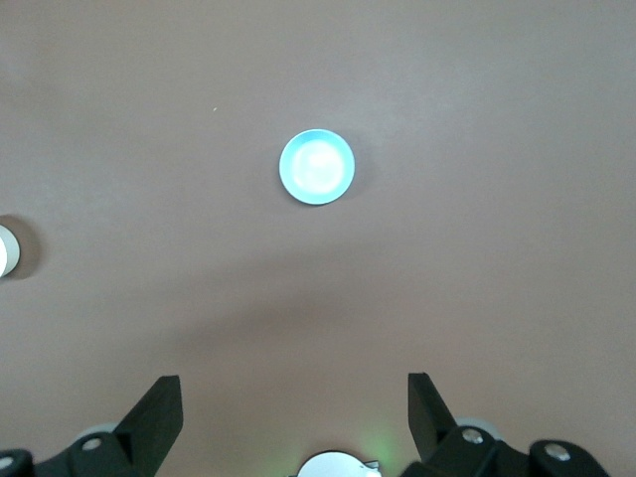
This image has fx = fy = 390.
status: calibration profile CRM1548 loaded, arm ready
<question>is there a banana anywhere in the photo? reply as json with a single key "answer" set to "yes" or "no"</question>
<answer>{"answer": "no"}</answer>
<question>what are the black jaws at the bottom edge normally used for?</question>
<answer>grabbing and picking things up</answer>
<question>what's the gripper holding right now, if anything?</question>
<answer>nothing, it's empty</answer>
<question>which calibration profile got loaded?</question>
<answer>the loaded calibration profile is CRM1548.</answer>
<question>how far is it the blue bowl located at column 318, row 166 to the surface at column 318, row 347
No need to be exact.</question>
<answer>~331 mm</answer>
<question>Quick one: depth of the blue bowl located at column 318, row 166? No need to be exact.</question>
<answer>I'd estimate 660 mm.</answer>
